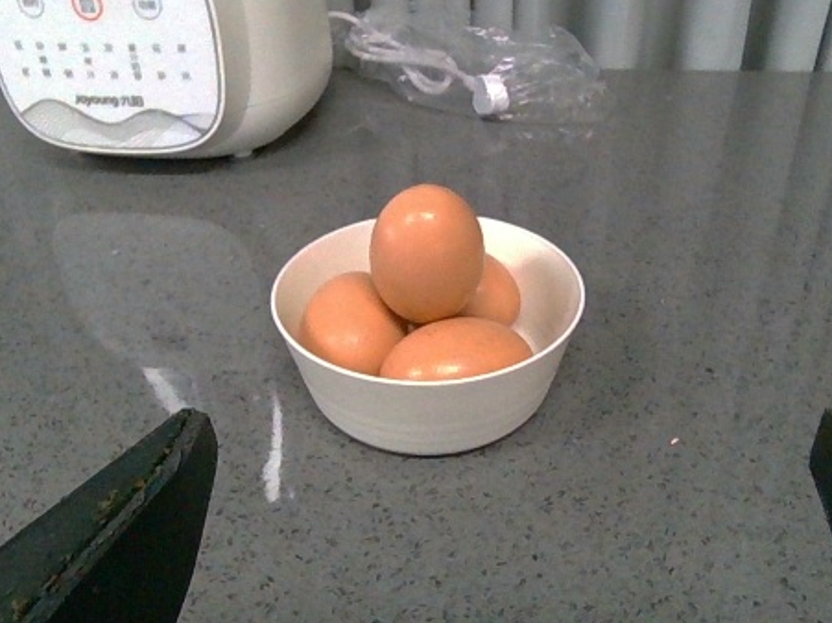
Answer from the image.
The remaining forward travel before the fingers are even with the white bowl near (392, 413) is 0.11 meters.
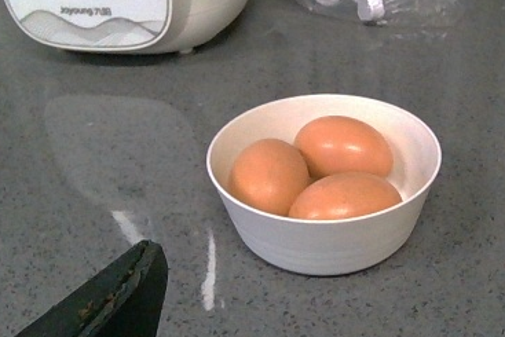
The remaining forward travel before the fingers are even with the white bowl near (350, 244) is 0.11 meters.
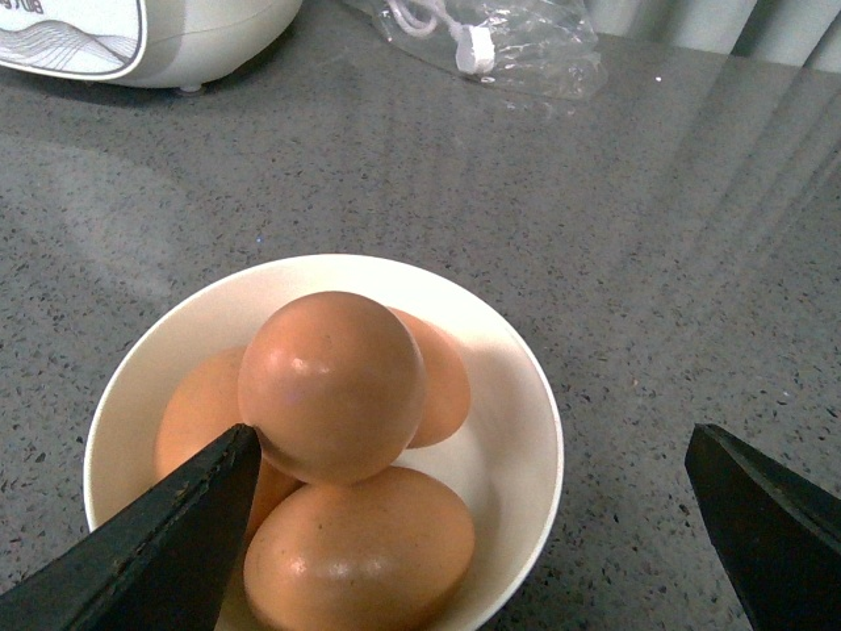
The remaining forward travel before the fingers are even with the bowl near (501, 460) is 0.04 meters.
